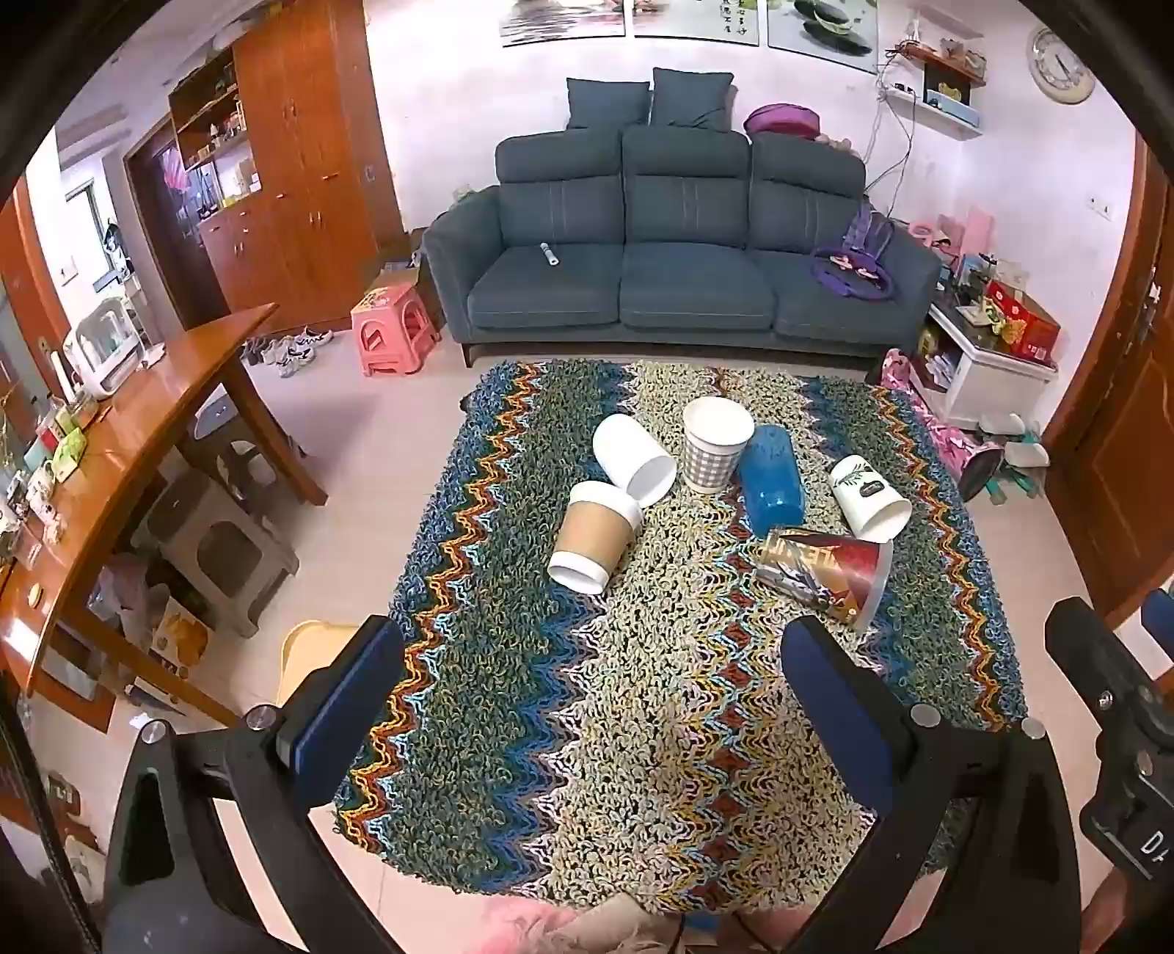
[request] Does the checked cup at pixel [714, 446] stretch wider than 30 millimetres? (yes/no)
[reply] yes
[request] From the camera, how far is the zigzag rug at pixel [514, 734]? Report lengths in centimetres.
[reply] Around 31.7 centimetres.
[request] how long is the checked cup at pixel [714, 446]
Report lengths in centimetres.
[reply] Best guess, 9.9 centimetres.
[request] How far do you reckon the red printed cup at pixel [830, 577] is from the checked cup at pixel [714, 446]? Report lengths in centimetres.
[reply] That's roughly 16.1 centimetres.
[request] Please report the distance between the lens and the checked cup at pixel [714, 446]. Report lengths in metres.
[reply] Roughly 0.410 metres.
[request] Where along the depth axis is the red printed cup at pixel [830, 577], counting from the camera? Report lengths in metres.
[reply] That's 0.328 metres.
